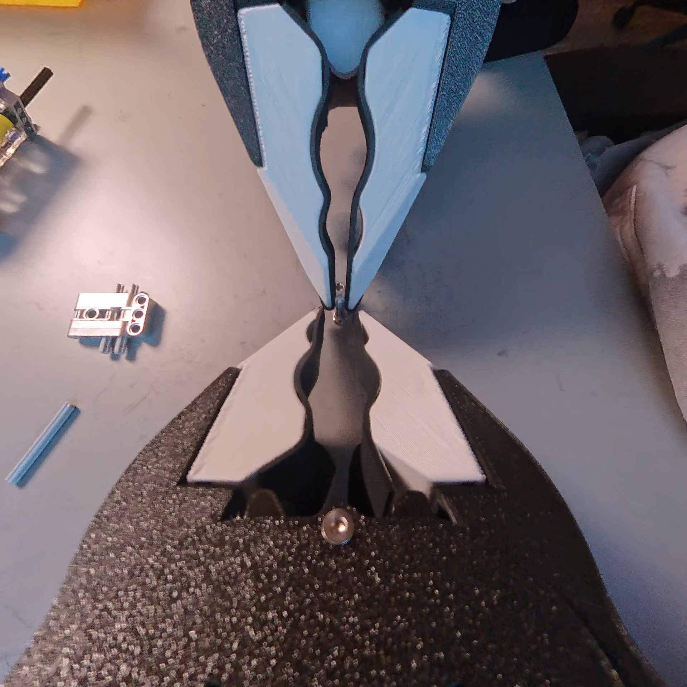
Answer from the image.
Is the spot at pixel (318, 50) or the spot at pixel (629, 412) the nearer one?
spot at pixel (318, 50)
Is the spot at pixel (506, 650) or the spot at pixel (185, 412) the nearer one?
spot at pixel (506, 650)
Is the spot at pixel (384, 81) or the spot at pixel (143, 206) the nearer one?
spot at pixel (384, 81)
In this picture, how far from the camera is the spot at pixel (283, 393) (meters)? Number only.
0.086
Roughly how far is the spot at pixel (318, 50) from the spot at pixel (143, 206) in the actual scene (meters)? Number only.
0.148
